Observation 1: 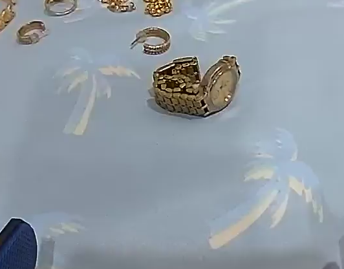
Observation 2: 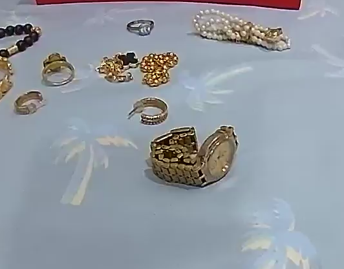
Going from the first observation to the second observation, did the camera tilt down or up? up
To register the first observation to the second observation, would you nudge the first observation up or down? down
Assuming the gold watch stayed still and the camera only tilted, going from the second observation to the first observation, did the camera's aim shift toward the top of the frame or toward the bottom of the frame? toward the bottom of the frame
